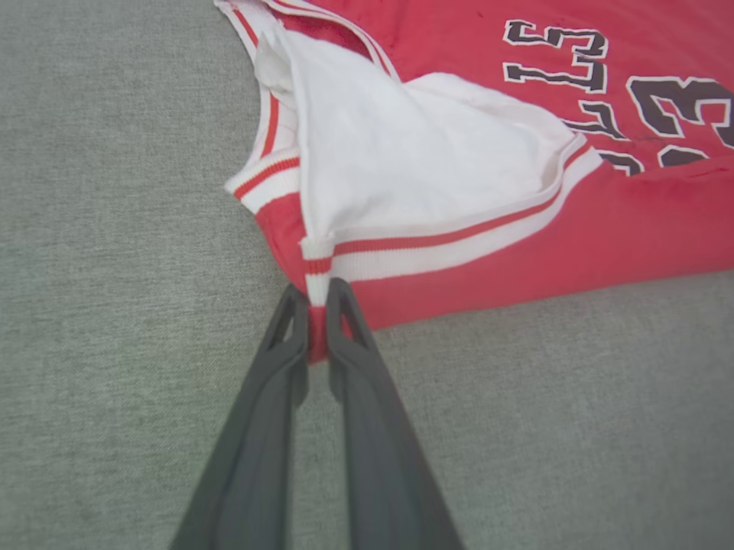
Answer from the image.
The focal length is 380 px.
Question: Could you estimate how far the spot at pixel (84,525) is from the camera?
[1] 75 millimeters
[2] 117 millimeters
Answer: 2

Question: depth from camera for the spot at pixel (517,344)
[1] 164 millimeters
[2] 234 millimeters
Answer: 1

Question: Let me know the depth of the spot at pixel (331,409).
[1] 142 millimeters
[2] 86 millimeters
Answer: 1

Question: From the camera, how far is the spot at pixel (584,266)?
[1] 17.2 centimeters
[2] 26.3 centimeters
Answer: 1

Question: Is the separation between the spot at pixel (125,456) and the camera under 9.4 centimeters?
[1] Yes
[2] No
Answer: 2

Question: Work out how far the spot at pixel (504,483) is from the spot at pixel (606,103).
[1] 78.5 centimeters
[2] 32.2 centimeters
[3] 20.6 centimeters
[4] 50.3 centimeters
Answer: 3

